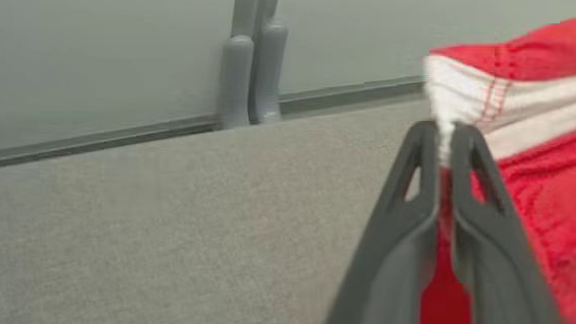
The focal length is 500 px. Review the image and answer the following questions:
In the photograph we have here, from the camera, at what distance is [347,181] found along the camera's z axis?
40.5 cm

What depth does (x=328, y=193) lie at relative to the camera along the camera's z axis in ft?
1.291

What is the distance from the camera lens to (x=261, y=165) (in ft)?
1.331

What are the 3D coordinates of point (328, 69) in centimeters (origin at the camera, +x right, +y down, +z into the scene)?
(6.3, -14.9, 80.3)

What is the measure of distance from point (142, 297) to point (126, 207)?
0.066 m

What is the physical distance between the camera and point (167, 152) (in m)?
0.402

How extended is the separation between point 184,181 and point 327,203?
102mm

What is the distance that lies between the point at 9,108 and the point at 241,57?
0.259 m

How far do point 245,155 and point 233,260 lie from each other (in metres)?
0.093

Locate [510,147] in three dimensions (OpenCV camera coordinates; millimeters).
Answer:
(50, -3, 105)

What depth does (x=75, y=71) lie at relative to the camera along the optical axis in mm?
635

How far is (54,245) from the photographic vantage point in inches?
13.42

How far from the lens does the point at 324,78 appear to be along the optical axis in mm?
816

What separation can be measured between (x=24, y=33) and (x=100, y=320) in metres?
0.376

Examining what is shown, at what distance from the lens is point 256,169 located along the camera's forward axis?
40.2 cm

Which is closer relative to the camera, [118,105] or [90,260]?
[90,260]

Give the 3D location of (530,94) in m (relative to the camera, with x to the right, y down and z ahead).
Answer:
(0.054, -0.015, 0.102)

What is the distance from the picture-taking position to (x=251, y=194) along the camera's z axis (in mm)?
385

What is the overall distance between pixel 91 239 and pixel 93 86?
35.9cm
